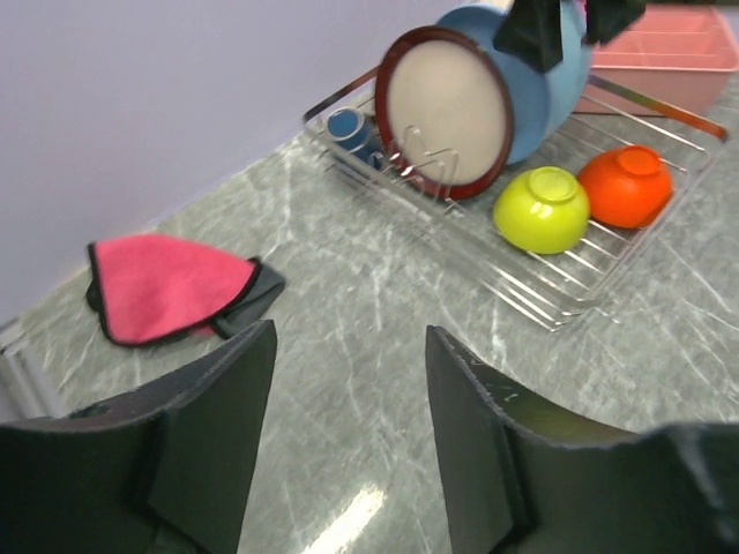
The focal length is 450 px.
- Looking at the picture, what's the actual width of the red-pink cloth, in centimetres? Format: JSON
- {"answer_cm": 18.0}
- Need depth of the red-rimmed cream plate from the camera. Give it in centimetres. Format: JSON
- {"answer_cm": 53.0}
